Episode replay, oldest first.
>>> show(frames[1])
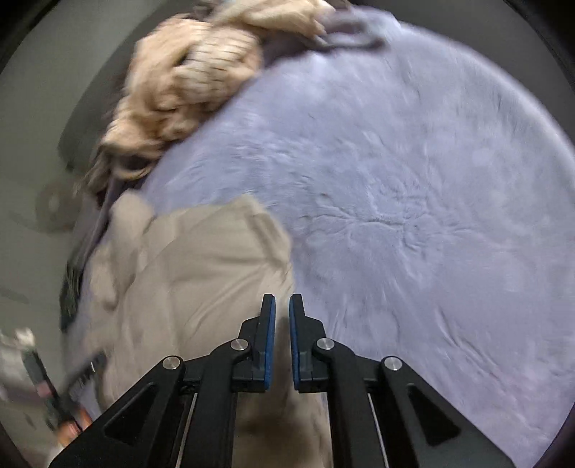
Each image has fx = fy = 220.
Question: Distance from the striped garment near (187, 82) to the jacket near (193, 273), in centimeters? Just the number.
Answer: 37.7

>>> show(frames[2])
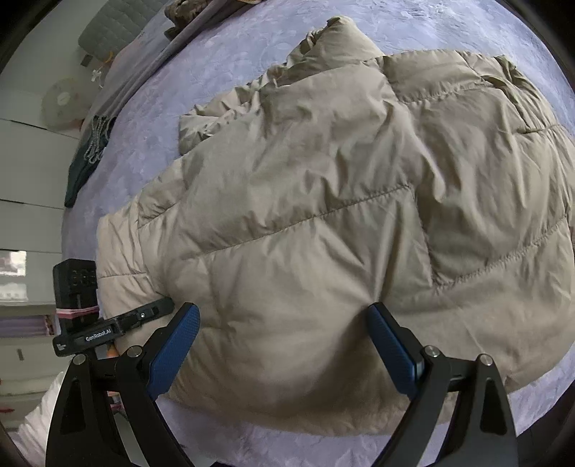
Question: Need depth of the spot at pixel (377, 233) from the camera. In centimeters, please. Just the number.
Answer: 10.5

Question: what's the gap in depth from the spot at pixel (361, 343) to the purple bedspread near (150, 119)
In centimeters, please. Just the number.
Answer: 25.0

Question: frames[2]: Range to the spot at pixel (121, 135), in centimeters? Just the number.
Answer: 42.9

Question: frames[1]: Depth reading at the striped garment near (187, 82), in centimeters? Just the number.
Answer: 30.8

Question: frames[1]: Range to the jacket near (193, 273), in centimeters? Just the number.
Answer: 15.7

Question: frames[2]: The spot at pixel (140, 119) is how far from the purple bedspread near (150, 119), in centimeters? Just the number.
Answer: 7.1

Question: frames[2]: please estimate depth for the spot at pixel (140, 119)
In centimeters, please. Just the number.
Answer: 38.8

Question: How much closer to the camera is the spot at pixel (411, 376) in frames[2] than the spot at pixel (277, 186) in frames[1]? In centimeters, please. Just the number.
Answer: 13.5

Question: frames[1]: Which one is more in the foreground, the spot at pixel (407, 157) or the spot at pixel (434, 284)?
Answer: spot at pixel (434, 284)

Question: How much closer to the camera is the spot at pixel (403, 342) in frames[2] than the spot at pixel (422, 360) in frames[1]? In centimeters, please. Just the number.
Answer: 3.1

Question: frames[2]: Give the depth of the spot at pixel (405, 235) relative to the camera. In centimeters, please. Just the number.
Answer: 10.0

